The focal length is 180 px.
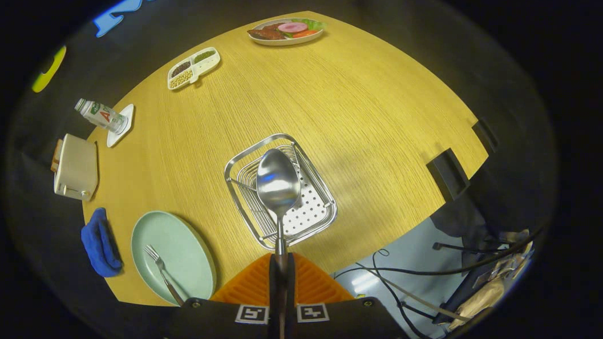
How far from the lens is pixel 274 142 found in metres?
0.266

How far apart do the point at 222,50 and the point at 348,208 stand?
526 millimetres

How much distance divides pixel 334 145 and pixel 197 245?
0.266 metres

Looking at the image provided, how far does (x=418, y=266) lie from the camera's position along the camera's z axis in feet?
2.593

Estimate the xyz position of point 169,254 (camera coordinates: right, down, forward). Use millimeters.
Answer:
(-224, 167, 219)

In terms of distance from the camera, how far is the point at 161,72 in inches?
14.67

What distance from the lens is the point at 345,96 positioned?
280 millimetres

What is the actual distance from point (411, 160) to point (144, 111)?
0.607m

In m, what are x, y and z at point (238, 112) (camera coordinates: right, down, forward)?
(-0.106, -0.113, 0.288)

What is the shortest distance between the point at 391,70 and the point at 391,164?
243 mm

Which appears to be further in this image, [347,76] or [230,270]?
[347,76]

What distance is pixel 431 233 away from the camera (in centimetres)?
84.0

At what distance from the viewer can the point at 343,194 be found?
0.238m

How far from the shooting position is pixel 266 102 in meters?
0.288

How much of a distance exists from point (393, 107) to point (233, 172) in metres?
0.289

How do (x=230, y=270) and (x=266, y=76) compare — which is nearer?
(x=230, y=270)

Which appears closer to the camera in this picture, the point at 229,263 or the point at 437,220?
the point at 229,263

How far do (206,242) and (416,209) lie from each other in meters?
0.318

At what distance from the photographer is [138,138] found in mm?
300

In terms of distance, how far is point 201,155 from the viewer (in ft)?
0.892

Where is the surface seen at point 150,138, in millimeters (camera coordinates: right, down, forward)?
(-324, -84, 295)

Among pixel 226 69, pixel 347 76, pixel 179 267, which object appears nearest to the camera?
pixel 179 267

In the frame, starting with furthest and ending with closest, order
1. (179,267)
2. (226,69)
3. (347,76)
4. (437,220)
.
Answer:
(437,220), (226,69), (347,76), (179,267)
